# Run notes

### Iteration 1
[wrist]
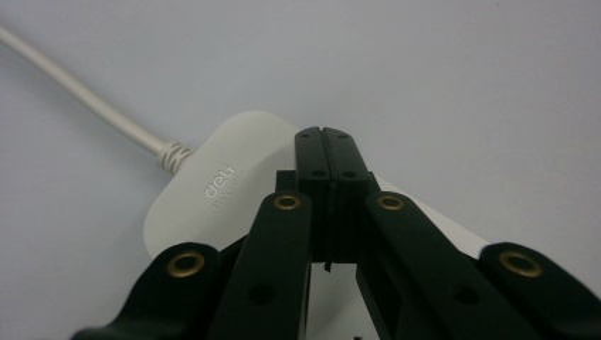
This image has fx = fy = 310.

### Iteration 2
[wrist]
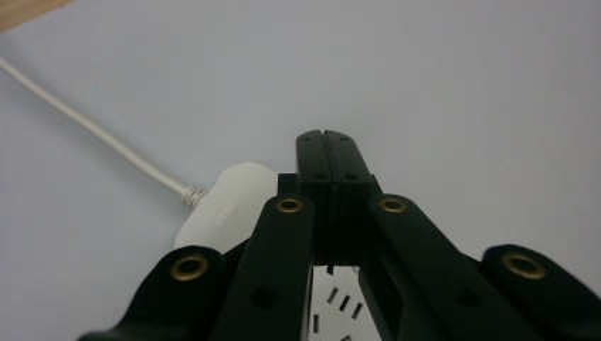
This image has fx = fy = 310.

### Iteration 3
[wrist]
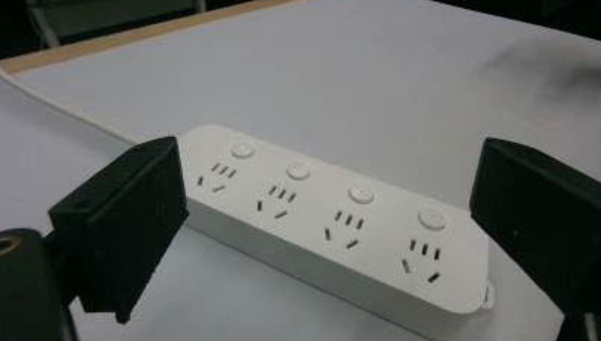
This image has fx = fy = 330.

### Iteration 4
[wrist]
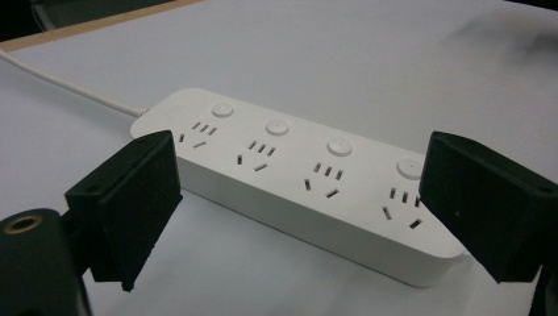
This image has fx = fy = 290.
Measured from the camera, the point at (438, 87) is 29 centimeters away.
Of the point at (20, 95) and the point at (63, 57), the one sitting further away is the point at (63, 57).
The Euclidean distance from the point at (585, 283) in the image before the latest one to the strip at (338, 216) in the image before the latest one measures 13 centimeters.
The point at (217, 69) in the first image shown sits 17 centimeters from the camera.
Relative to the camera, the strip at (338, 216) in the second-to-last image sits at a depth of 18 centimeters.
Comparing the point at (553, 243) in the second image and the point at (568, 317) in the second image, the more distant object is the point at (553, 243) in the second image.
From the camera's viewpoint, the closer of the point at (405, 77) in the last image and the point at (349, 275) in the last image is the point at (349, 275) in the last image.
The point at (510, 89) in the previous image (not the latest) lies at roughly 37 centimeters from the camera.
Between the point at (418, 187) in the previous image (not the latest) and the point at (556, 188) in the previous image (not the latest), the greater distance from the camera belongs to the point at (418, 187) in the previous image (not the latest).
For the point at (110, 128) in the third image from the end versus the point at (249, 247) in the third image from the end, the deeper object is the point at (110, 128) in the third image from the end.
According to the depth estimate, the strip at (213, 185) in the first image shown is 11 centimeters from the camera.
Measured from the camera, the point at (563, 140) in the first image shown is 16 centimeters away.
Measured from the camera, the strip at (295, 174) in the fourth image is 16 centimeters away.
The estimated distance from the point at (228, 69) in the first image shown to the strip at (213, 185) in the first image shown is 8 centimeters.
